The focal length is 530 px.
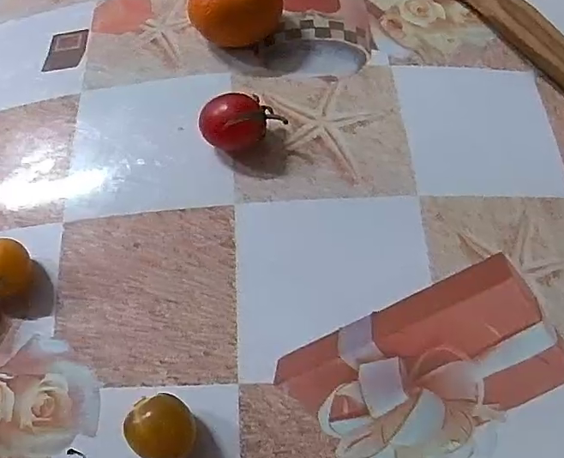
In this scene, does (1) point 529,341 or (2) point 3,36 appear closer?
(1) point 529,341

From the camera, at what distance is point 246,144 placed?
0.620ft

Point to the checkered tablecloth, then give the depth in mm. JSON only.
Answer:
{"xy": [162, 297], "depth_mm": 175}

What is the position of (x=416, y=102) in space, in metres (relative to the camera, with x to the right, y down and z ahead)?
(0.054, -0.052, 0.205)

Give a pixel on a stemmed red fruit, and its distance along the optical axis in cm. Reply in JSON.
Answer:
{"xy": [232, 121], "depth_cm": 18.2}

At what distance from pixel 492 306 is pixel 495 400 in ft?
0.105

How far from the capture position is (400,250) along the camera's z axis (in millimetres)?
179

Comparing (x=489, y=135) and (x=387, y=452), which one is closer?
(x=387, y=452)

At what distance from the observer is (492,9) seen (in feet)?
0.704

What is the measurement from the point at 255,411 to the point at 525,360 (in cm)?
9.3

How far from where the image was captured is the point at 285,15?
0.747ft

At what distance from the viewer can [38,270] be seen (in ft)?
0.594

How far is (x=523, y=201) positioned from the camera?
186 mm

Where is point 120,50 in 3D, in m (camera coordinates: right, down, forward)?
(-0.071, -0.084, 0.224)

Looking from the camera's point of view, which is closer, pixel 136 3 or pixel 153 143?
pixel 153 143

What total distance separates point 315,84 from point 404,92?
0.036m

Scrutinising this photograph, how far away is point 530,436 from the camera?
0.495 feet

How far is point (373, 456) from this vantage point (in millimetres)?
151

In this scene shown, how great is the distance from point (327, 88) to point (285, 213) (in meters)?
0.059
